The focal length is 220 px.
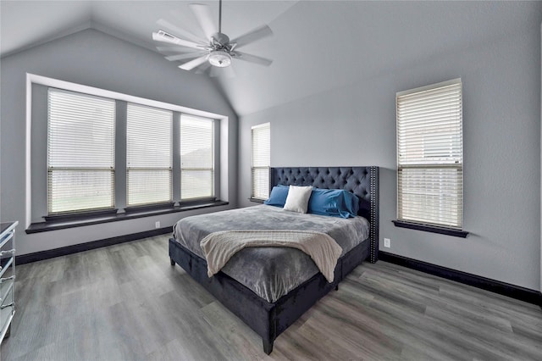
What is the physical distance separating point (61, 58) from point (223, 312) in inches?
163

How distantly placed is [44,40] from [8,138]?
143 cm

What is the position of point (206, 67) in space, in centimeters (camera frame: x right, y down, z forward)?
(-79, -138, 263)

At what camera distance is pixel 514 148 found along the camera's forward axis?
7.23 ft

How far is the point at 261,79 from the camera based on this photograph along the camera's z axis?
4051mm

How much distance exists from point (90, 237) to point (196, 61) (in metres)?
3.23

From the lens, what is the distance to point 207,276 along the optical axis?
84.1 inches

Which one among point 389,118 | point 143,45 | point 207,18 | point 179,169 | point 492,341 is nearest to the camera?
point 492,341

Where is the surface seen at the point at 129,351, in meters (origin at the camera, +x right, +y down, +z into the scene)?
(-1.00, 1.21, 1.53)

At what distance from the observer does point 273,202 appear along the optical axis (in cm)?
383

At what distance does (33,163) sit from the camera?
3242 mm

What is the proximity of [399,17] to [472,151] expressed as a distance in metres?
1.70

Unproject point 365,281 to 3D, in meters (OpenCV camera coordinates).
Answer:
(1.10, 1.18, 2.52)

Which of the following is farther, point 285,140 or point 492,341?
point 285,140

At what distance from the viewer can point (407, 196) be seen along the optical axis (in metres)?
2.92

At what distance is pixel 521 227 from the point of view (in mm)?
2191

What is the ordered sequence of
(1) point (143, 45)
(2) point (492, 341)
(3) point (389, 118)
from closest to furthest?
(2) point (492, 341), (3) point (389, 118), (1) point (143, 45)

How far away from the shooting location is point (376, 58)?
113 inches

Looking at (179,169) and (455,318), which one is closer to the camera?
(455,318)

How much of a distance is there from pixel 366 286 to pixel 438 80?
2.59 metres

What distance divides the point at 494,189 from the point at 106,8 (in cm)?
533

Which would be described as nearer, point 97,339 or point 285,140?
point 97,339

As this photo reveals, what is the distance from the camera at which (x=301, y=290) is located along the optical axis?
1775 mm
